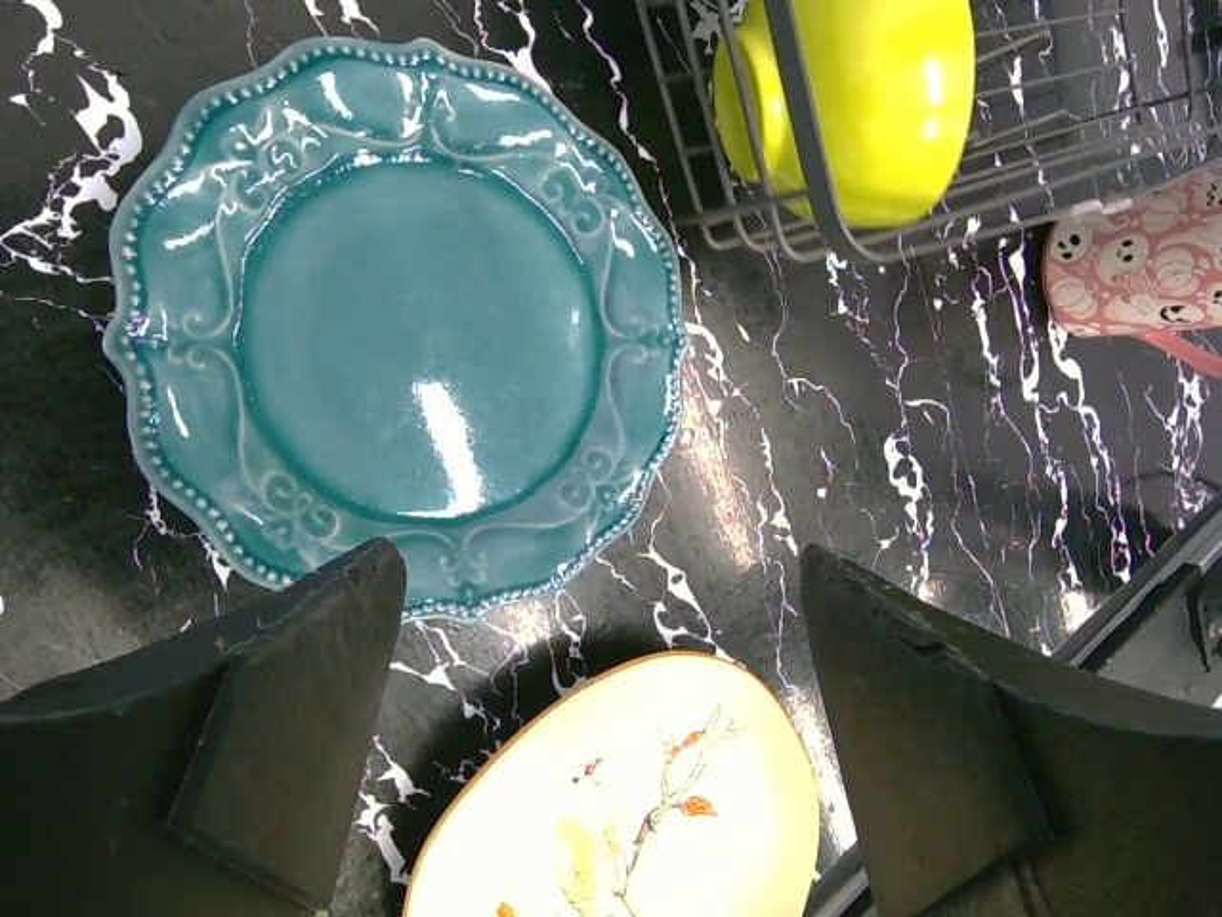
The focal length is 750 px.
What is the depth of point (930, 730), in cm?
9.1
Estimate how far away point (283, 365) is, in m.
0.254
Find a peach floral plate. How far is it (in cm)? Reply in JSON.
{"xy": [655, 797], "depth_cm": 33.7}
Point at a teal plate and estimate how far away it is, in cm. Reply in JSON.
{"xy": [396, 323], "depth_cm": 27.2}
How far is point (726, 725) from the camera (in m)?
0.348
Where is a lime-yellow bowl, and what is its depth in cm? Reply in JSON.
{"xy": [888, 62], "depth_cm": 23.5}
